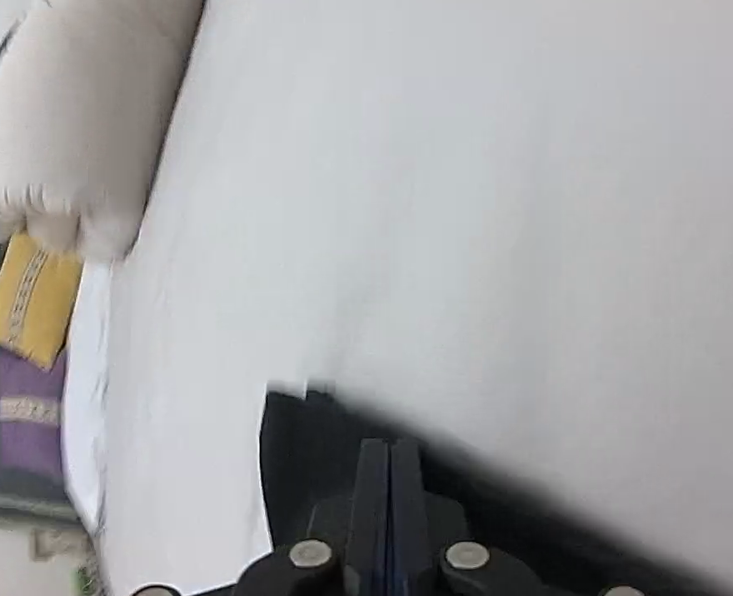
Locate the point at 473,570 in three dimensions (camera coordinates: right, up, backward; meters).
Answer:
(0.017, -0.043, -0.072)

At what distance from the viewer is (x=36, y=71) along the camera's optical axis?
0.724 metres

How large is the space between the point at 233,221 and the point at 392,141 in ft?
0.584

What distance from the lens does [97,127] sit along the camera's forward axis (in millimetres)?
751

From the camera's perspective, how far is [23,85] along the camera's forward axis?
727 mm

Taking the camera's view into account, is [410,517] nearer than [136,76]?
Yes

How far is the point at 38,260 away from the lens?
1.520 metres

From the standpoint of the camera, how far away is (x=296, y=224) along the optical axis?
0.227 m

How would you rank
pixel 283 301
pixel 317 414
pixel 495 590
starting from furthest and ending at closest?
pixel 283 301 → pixel 317 414 → pixel 495 590

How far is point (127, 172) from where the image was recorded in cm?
80.4

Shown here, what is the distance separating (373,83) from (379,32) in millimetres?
26

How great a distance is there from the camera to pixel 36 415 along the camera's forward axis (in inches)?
56.34

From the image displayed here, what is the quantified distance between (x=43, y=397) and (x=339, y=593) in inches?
69.07

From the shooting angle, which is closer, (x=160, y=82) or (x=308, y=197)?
(x=308, y=197)

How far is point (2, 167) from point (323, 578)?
3.175ft

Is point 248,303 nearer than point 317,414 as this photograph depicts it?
No

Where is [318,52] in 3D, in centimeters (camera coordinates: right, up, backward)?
(-2.6, 12.8, -24.7)

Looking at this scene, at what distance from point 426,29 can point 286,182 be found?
0.110 meters

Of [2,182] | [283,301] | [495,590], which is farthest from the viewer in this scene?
[2,182]

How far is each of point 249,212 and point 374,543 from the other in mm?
239

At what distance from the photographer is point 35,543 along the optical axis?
68.78 inches

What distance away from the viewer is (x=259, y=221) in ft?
0.897

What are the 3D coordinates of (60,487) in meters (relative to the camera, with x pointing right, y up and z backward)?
(-1.240, -0.741, -1.710)
